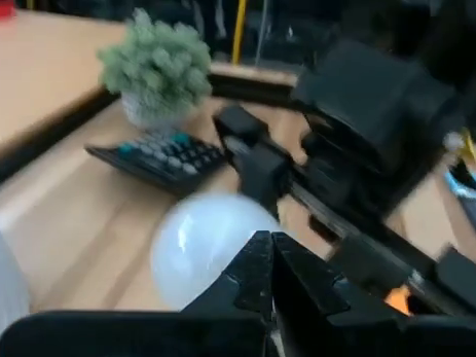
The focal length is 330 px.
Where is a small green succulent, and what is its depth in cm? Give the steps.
Pixel: (157, 65)
Endpoints: (125, 36), (198, 102)
Size in pixels = sqrt((198 - 125)^2 + (102 - 36)^2) = 98 px
Real size: about 12.0 cm
Depth = focal length * real size / size in pixels = 330 * 12.0 / 98 = 40.4 cm
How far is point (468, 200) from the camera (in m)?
0.397
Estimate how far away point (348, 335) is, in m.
0.049
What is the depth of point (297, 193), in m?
0.196
